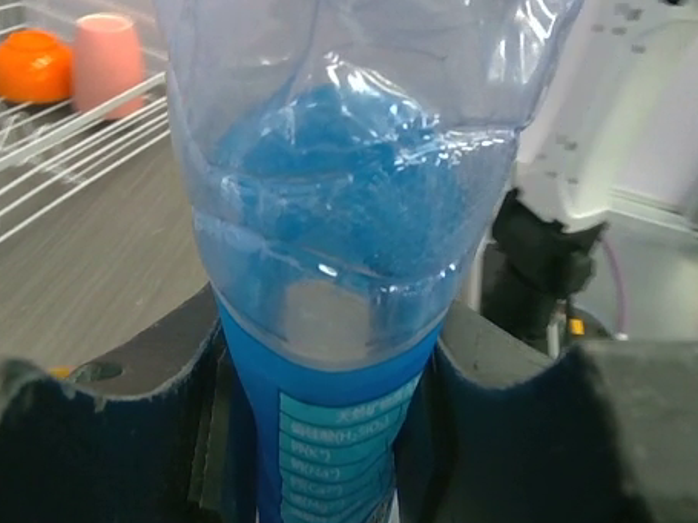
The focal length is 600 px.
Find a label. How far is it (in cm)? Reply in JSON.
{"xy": [333, 450], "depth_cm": 8.7}
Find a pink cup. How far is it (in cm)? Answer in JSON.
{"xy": [109, 65], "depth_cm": 67.4}
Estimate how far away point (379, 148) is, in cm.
7.3
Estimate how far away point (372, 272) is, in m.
0.075
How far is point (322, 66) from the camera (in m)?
0.078
